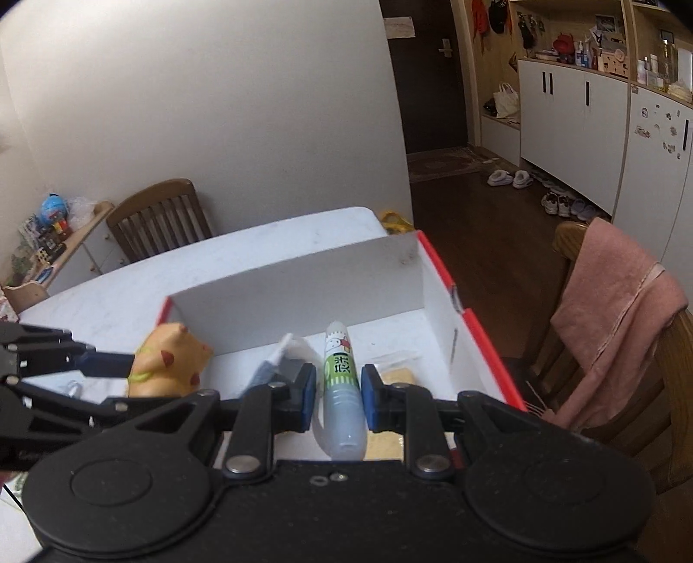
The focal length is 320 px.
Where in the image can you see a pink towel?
(615, 312)

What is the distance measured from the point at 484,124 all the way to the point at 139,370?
3.103m

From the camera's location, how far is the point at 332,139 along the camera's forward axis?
3.863ft

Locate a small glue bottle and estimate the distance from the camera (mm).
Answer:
(342, 381), 131 mm

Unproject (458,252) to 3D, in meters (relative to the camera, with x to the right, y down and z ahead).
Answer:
(0.639, -0.238, 1.660)

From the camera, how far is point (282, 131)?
3.684 feet

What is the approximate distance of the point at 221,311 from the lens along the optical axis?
1.125 ft

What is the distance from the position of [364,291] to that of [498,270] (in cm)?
138.2

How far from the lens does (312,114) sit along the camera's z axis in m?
1.097

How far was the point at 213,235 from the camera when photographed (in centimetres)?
134.3

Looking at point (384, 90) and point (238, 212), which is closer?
point (384, 90)

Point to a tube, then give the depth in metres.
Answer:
(342, 408), 0.119 metres

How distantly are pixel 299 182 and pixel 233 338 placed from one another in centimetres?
103.9

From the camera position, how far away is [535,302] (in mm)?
1282

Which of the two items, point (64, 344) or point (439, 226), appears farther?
point (439, 226)

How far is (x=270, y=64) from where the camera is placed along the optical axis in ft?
3.093

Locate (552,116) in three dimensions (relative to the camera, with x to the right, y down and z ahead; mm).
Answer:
(1379, -1170, 1525)

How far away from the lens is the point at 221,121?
1049 millimetres

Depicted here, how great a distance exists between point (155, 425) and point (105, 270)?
4.410 feet

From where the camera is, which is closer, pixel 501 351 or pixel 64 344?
pixel 64 344
